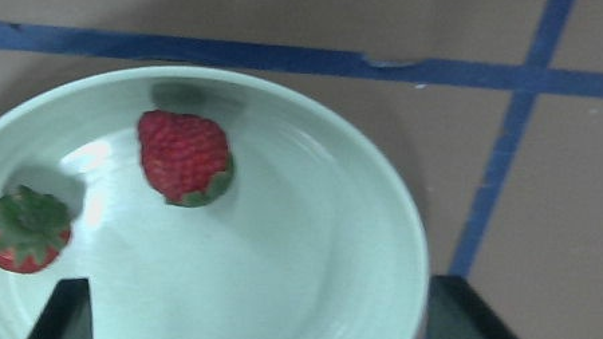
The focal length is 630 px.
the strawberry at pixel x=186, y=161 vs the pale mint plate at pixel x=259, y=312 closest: The strawberry
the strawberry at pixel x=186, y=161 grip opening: 31 millimeters
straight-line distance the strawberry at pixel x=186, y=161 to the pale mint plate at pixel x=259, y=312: 96 millimeters
